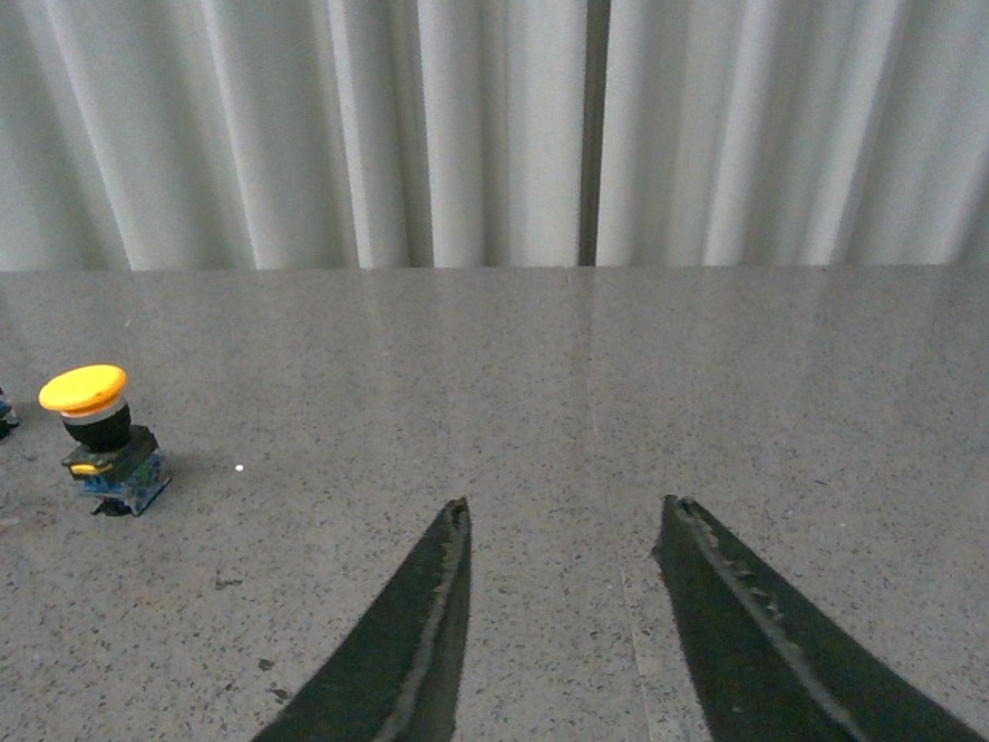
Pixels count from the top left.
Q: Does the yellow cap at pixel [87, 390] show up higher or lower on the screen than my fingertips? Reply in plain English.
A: In the photo, the yellow cap at pixel [87, 390] appears higher than the fingertips.
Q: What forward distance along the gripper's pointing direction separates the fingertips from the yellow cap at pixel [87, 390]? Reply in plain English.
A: Roughly 17.9cm ahead of the tips.
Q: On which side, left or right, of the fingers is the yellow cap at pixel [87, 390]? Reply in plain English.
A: The answer is left.
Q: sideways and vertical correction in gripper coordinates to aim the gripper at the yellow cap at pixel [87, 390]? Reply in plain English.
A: It's 20.8cm left and 8.5cm down in the gripper's frame.
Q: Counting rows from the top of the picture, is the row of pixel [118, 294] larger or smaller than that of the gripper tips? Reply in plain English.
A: The row number is smaller for pixel [118, 294].
